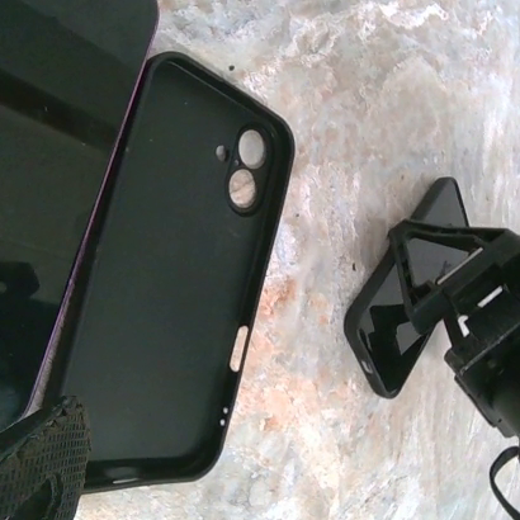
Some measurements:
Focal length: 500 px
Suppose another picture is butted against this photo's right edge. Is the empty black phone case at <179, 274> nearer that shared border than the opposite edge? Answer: no
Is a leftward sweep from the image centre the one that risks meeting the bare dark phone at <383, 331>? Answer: no
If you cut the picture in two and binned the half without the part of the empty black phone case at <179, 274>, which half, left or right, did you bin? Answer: right
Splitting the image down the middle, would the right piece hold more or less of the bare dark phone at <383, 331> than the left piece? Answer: more
